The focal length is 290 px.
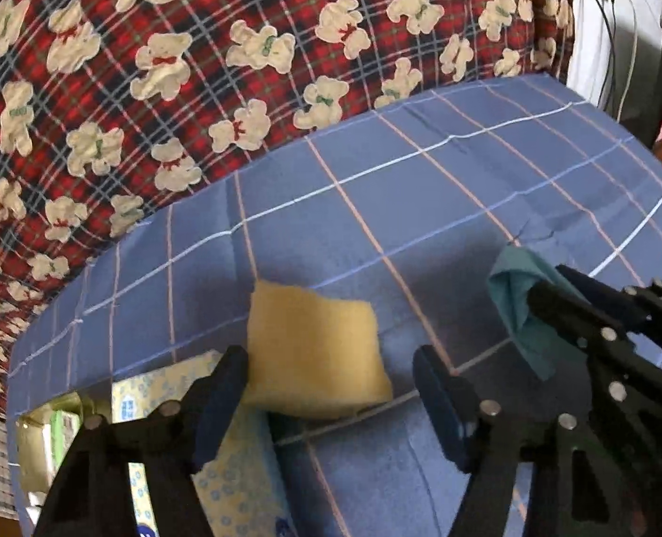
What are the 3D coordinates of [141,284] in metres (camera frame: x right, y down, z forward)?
(-0.192, 0.015, 0.247)

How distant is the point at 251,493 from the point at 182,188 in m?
0.319

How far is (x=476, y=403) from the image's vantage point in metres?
0.073

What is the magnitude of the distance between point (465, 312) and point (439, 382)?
87mm

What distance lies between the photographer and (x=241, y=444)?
107 millimetres

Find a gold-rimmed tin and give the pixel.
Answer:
(37, 435)

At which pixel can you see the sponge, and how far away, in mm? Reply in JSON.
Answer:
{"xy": [313, 348], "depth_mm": 120}

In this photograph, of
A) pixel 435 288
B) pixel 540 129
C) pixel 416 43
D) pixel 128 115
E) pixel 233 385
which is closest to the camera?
pixel 233 385

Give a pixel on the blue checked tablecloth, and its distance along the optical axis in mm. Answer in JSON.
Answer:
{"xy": [433, 199], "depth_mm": 213}

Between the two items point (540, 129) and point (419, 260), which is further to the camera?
point (540, 129)

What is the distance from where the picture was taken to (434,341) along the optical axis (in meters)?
0.155

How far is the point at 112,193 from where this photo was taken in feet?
0.822

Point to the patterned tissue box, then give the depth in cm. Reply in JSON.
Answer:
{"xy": [240, 482], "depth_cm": 9.2}

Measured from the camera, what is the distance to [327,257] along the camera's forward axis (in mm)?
207

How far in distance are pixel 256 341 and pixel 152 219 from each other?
0.896ft

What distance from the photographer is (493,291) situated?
0.413 ft

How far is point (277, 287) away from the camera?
132mm

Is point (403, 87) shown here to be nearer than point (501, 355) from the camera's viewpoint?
No

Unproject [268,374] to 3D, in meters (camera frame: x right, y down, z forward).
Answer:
(-0.025, 0.042, 0.107)

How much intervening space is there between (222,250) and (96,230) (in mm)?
203

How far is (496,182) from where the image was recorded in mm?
206
